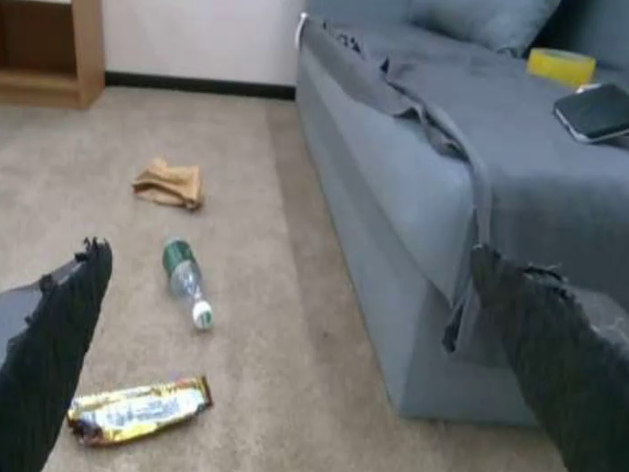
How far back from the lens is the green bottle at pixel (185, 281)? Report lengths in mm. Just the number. 780
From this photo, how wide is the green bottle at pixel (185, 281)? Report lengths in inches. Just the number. 2
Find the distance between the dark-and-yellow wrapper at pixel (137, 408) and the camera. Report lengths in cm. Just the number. 60
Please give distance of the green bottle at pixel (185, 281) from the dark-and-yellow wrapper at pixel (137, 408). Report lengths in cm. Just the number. 22
